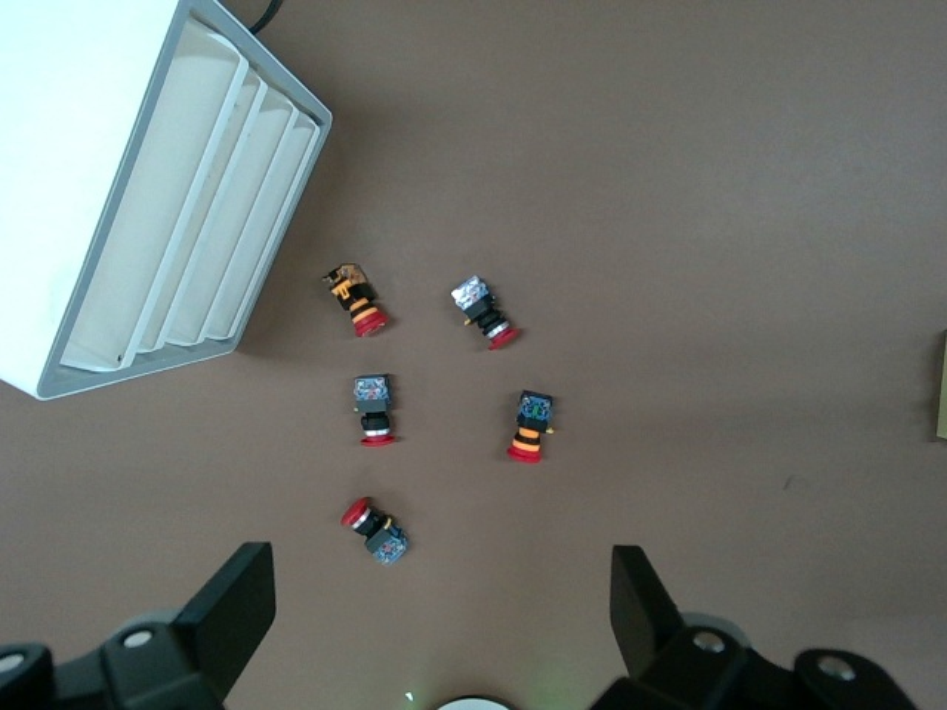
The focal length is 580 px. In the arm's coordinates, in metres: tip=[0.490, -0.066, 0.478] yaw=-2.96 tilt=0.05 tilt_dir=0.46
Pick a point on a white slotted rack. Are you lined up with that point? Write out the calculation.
White slotted rack: pixel (89, 194)
Where the gripper would land: (491, 372)
Gap right in the image ≈ -0.241 m
Gap up in the image ≈ 0.150 m
Image right, in the arm's axes = (cos(yaw), sin(yaw)) = (cos(-2.96), sin(-2.96)) = (-0.984, -0.181)
Image up, in the arm's axes = (-sin(yaw), cos(yaw)) = (0.181, -0.984)
Move = gap right × image right + gap up × image up = -0.241 × (-0.984, -0.181) + 0.150 × (0.181, -0.984) = (0.264, -0.104) m
Goal = tip + move = (0.490, -0.066) + (0.264, -0.104) = (0.754, -0.170) m
Distance to move = √(0.264² + (-0.104)²) = 0.284 m
Lined up (within 0.02 m)? 0.284 ≥ 0.02, so no
